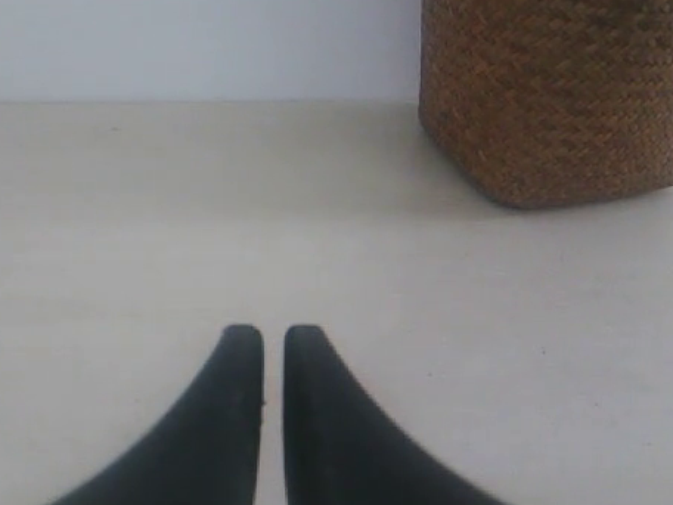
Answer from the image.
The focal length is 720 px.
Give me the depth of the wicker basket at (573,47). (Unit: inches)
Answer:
In camera coordinates, the wicker basket at (573,47) has a depth of 17.8 in.
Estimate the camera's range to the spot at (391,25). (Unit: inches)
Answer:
The spot at (391,25) has a depth from the camera of 25.6 in.
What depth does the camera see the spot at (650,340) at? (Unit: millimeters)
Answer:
The distance between the lens and the spot at (650,340) is 421 mm.
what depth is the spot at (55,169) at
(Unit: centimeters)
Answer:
The z-distance from the camera to the spot at (55,169) is 55.2 cm.
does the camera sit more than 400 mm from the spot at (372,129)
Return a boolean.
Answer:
true
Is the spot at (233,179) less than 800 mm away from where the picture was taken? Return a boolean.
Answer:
true
